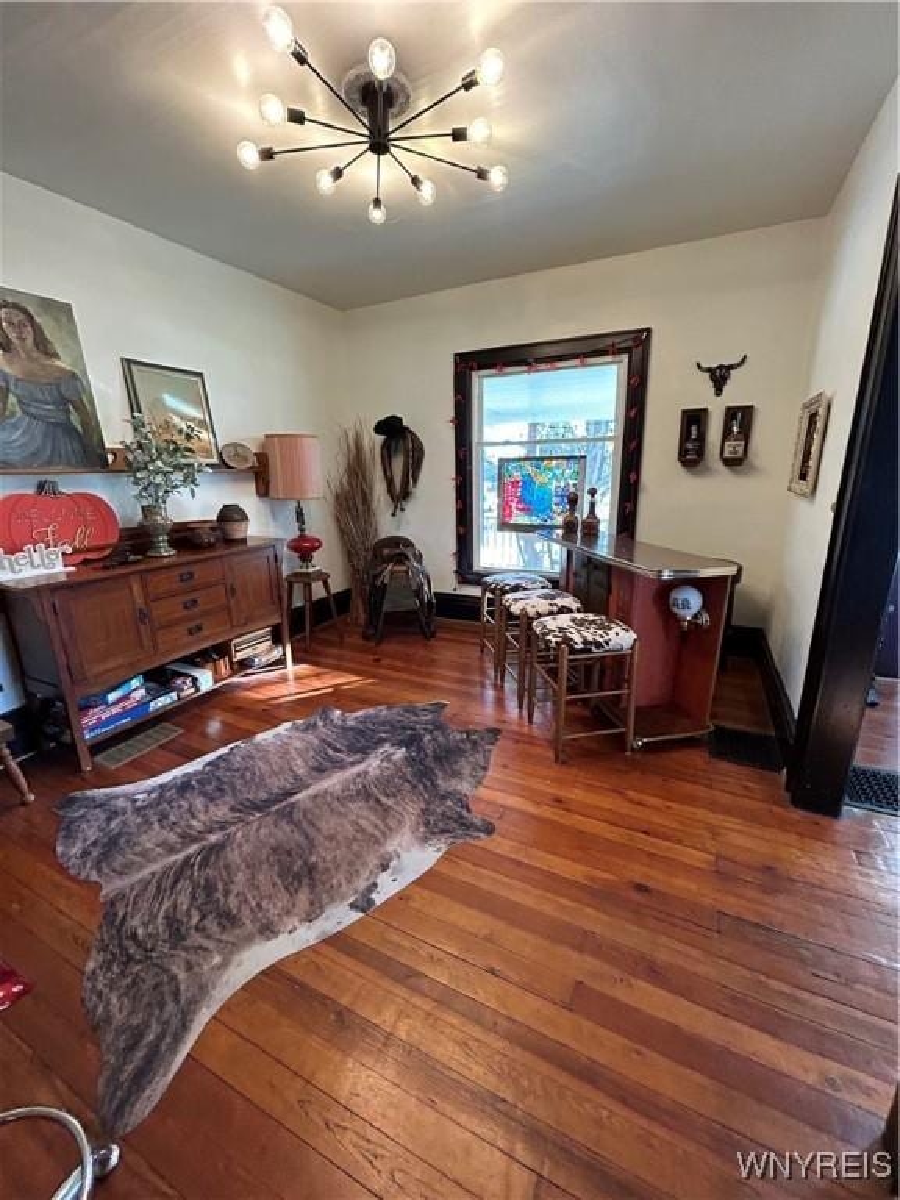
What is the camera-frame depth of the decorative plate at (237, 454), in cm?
334.2
